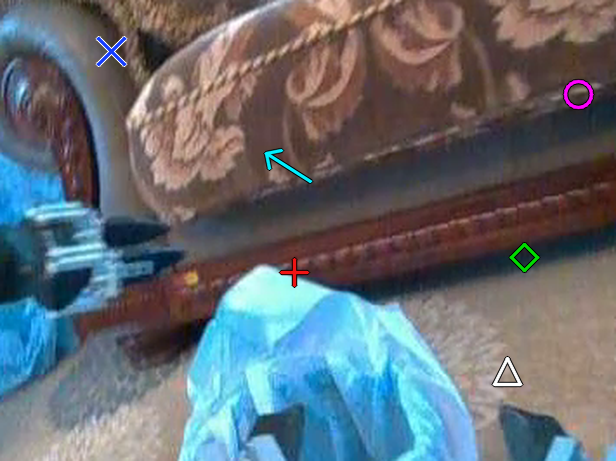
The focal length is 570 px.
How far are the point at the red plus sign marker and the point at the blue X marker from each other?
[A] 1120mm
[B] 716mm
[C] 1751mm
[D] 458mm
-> D
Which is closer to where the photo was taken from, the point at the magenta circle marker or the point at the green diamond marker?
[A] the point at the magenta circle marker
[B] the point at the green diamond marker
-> A
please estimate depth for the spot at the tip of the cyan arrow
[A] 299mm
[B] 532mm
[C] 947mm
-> C
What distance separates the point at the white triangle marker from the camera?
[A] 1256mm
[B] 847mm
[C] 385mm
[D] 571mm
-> B
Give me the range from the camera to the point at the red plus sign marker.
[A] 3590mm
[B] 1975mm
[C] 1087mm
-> C
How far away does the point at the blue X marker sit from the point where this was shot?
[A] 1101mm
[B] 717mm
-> A
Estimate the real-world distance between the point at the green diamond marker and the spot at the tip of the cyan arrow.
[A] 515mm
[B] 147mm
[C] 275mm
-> A
